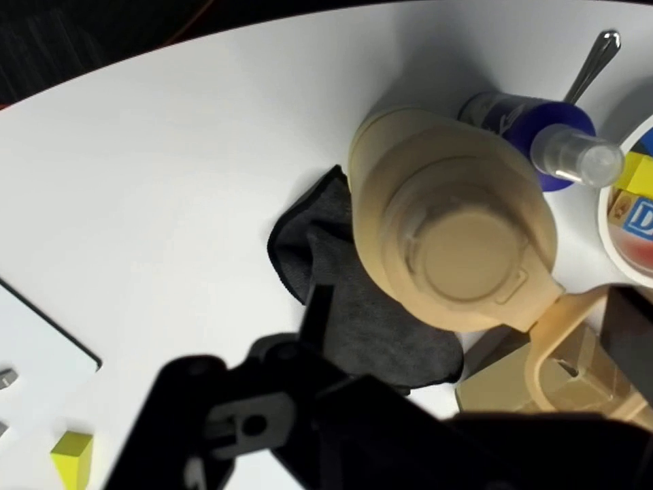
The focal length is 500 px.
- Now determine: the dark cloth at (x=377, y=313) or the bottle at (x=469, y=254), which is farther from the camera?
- the dark cloth
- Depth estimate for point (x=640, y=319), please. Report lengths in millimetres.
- 129 mm
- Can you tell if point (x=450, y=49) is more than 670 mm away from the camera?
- no
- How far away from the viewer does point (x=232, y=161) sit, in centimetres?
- 40.1 cm
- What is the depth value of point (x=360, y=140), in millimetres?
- 359 mm
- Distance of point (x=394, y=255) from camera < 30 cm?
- yes
